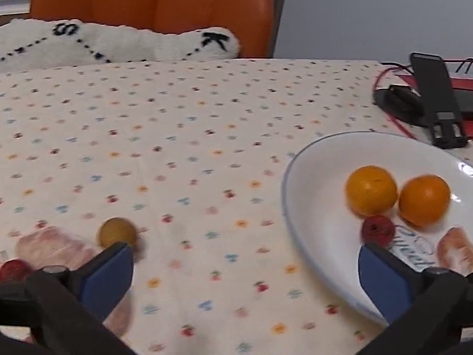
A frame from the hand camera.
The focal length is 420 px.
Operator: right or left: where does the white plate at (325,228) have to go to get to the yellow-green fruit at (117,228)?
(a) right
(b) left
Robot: b
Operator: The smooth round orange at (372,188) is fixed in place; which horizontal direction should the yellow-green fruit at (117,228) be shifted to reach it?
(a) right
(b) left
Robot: a
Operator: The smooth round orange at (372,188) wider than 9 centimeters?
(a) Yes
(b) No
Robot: b
